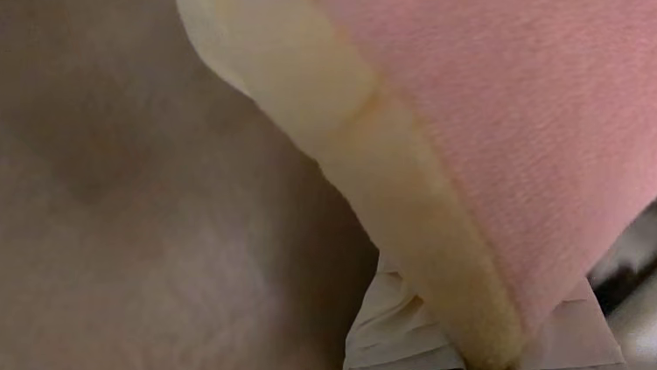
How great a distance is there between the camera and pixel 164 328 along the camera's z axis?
643mm

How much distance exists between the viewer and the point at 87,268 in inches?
23.56

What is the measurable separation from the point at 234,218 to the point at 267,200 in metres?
0.04

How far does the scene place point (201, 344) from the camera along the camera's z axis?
66.5 cm

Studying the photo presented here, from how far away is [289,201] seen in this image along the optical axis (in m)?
0.68

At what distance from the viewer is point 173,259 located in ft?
2.08

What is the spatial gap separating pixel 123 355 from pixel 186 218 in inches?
6.27

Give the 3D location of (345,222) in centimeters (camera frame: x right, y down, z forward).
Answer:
(2.2, 4.7, 71.9)

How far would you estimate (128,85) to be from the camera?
1.885ft

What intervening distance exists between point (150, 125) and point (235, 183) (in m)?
0.11

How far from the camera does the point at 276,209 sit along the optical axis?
674 millimetres

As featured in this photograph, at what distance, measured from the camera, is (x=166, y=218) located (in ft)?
2.04

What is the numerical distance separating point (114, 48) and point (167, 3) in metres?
0.07

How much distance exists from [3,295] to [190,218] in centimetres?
17.9

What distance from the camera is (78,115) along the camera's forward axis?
0.56 m

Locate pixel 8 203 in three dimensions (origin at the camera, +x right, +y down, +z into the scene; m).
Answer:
(-0.284, 0.017, 0.556)

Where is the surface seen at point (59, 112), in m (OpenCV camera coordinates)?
(-0.239, -0.065, 0.555)

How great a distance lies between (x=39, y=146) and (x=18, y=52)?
0.08 metres
